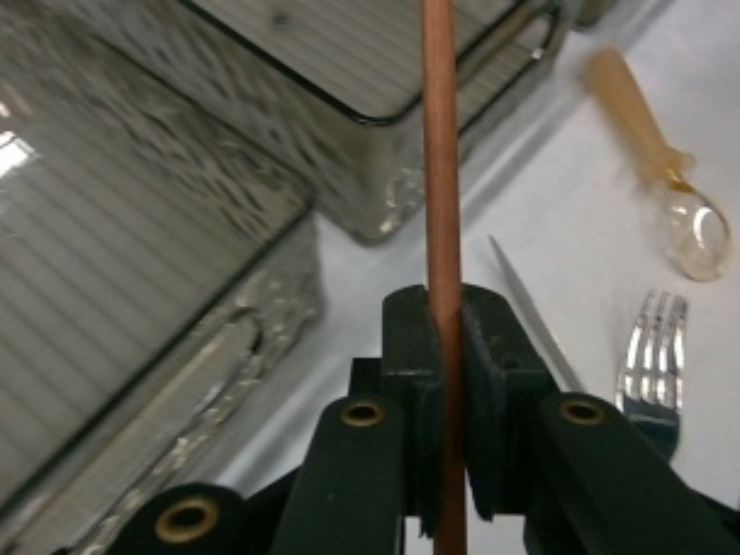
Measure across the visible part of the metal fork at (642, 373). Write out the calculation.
Physical size ≈ 2.4 cm
Opposite edges: (620, 372), (680, 375)
Apparent size = √((680 − 620)² + (375 − 372)²) = 60 px
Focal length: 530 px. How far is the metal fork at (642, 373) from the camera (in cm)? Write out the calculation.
Distance = focal length × physical size ÷ apparent size = 530 × 2.4 ÷ 60 = 21.2 cm
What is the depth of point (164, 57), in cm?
21.6
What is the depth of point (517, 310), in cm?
21.6
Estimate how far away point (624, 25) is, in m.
0.294
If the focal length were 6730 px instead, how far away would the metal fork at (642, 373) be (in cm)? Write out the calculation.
Distance = focal length × physical size ÷ apparent size = 6730 × 2.4 ÷ 60 = 269.2 cm
